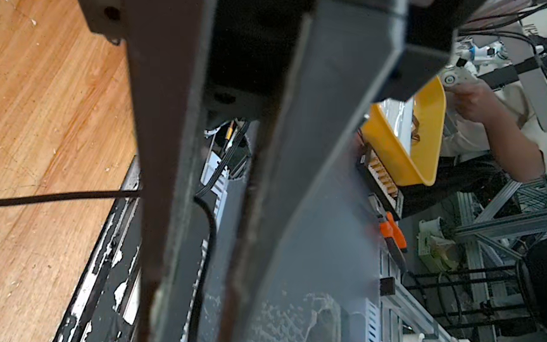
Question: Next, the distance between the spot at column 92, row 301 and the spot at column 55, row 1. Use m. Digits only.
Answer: 0.275

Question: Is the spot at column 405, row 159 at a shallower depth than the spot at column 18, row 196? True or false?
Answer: false

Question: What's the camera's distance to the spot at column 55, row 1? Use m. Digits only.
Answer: 0.389

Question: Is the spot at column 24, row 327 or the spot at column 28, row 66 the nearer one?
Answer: spot at column 24, row 327

